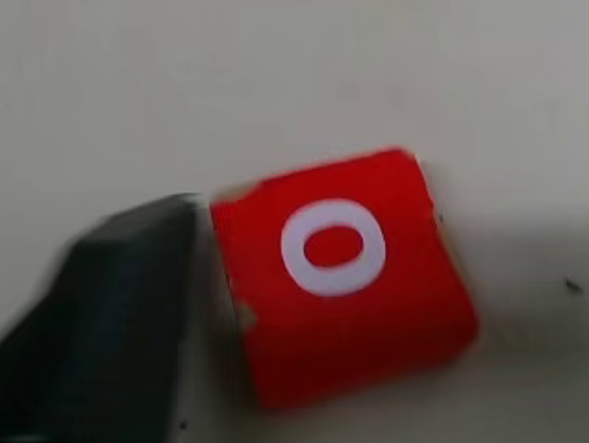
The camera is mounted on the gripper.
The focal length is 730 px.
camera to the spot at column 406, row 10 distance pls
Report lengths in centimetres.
Roughly 12 cm.
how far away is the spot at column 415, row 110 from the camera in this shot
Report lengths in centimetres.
Roughly 12 cm from the viewpoint.
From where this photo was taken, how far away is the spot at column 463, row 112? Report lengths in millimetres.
Estimated at 115 mm.
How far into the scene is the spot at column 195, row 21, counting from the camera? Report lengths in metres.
0.12 m, roughly.
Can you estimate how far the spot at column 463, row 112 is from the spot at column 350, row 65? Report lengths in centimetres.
Approximately 2 cm.
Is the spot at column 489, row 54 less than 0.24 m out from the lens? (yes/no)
Yes
